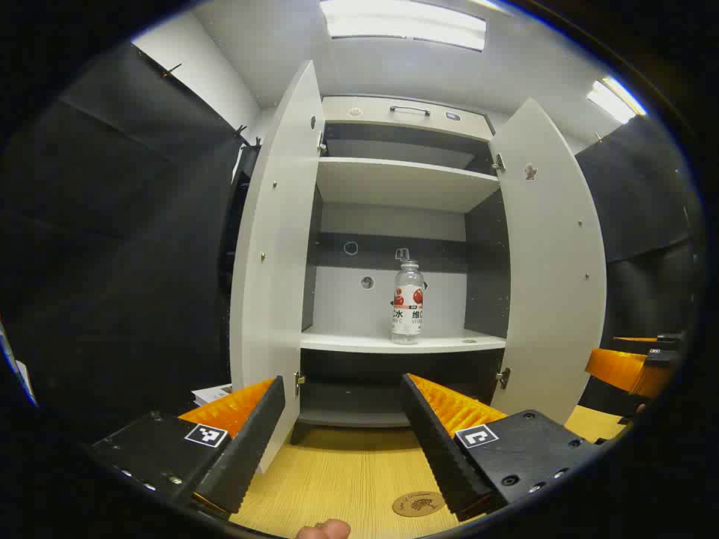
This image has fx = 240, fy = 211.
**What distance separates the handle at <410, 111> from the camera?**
About 0.509 m.

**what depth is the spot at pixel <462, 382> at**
About 0.596 m.

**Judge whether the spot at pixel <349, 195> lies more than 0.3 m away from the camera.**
Yes.

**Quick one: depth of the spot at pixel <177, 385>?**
About 0.551 m.

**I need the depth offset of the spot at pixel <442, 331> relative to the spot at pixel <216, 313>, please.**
About -0.174 m.

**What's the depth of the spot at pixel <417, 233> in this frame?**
About 0.715 m.

